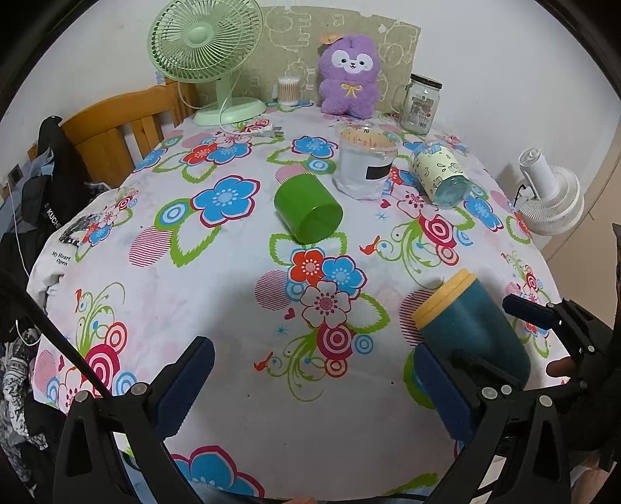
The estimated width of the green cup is 2.7in.
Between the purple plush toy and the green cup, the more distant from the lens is the purple plush toy.
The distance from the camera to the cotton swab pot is 18.0in.
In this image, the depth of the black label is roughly 9.5in.
